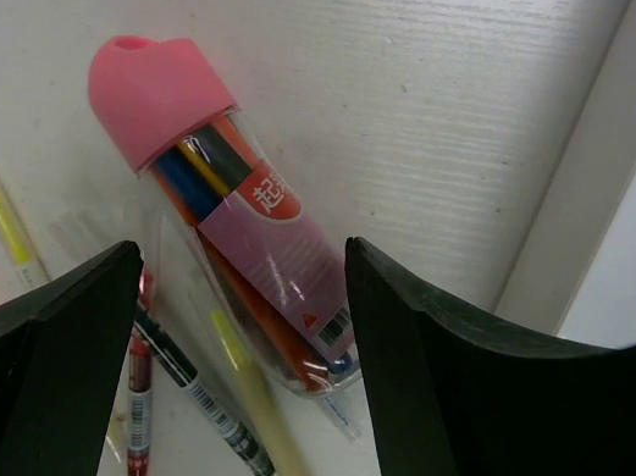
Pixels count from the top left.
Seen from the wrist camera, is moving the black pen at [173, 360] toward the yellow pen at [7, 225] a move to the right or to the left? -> left
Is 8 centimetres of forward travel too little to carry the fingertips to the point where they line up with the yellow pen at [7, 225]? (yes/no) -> no
